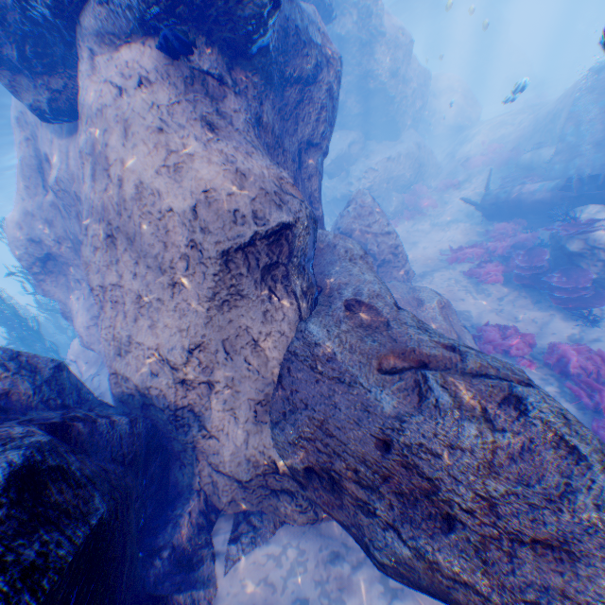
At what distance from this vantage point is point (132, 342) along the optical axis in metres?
4.77

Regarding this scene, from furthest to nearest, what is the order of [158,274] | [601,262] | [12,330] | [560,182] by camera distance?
[12,330] > [560,182] > [601,262] > [158,274]

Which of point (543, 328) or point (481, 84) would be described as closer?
point (543, 328)

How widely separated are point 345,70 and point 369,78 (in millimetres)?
1445

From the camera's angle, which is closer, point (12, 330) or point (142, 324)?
point (142, 324)

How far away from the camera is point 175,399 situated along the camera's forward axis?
4.73 metres

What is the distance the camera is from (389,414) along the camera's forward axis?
11.7 ft

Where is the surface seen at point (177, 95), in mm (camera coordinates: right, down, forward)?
(-1983, -3270, 4789)

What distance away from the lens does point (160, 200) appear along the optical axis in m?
4.47

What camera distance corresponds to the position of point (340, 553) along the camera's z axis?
175 inches

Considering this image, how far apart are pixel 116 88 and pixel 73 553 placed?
586 centimetres

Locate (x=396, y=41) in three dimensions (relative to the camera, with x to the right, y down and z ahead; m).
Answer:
(5.30, -14.72, 17.03)

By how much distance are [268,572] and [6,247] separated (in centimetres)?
7511

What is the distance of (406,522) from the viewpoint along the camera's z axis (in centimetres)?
325

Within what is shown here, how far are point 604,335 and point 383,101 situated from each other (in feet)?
55.7

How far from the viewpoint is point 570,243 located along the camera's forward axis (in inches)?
372

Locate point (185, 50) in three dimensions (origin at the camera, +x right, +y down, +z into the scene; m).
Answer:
(-1.79, -3.86, 4.64)

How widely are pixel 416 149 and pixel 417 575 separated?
70.6ft

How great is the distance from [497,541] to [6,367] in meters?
6.04

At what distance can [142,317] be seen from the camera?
4.71m

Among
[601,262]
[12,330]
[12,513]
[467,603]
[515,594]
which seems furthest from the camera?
[12,330]

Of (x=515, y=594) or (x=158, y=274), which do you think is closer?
(x=515, y=594)

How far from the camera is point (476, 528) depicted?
9.52 ft
